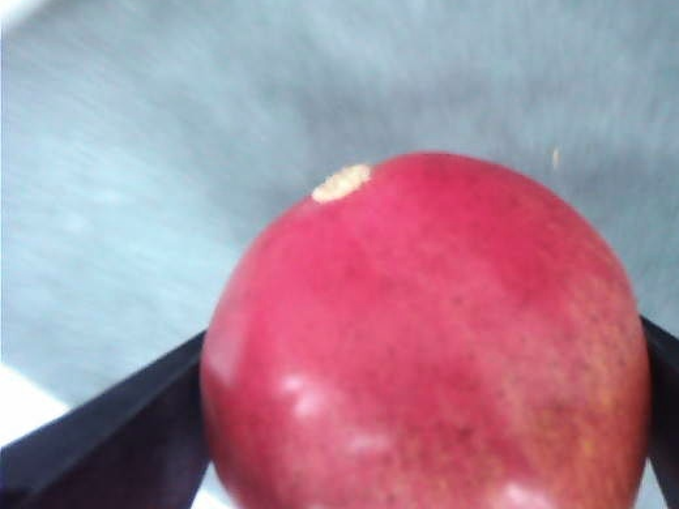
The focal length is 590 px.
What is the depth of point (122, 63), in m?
0.152
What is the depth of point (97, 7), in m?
0.149
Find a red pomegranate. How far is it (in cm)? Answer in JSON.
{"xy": [431, 339], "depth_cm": 7.4}
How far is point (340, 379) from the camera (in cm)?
7.3
